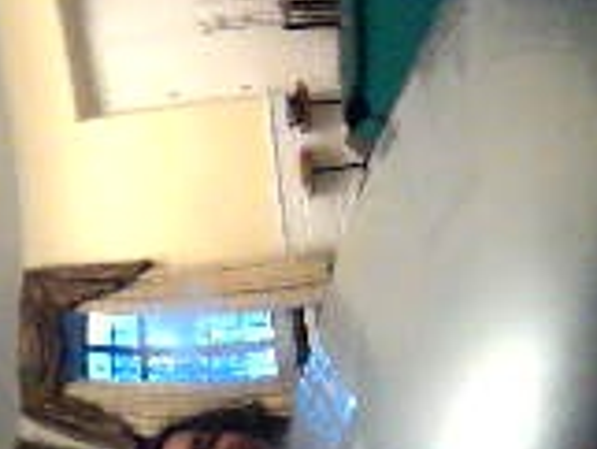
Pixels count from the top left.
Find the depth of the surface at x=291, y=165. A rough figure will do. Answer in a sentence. The surface at x=291, y=165 appears at a camera distance of 9 feet.
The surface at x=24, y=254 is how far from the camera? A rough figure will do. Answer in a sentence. From where the picture was taken, the surface at x=24, y=254 is about 8 feet away.
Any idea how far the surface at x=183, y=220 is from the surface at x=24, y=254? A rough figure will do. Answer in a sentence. The Euclidean distance from the surface at x=183, y=220 to the surface at x=24, y=254 measures 6 feet.
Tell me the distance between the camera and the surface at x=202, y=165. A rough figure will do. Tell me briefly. The surface at x=202, y=165 sits 8 feet from the camera.
